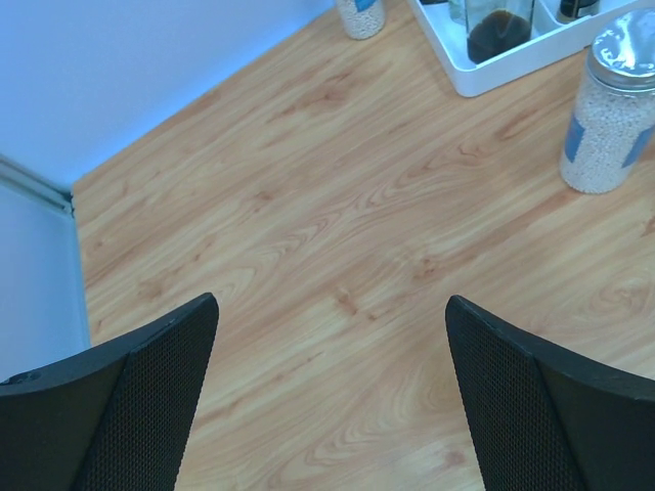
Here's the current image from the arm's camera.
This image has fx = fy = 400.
The tray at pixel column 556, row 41: still ahead of the fingertips after they advance 50 cm in the direction they face?
No.
Looking at the gripper, is the tray off to its left or its right? Tell me briefly.
right
